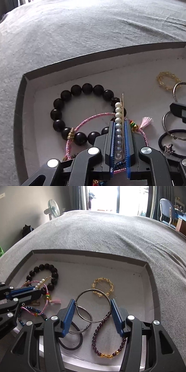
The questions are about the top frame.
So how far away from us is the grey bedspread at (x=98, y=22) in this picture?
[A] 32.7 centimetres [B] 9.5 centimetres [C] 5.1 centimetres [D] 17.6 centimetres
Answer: A
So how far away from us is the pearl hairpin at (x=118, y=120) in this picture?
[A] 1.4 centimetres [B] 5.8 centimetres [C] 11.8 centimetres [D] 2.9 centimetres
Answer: C
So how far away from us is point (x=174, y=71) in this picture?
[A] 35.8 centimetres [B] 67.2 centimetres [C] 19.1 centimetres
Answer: C
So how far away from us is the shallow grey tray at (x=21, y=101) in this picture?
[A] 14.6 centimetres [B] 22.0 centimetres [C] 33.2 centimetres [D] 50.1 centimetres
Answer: A
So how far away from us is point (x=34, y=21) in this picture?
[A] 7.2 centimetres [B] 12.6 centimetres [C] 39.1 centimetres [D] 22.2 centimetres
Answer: C
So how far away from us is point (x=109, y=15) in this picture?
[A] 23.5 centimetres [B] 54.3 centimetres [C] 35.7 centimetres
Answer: C
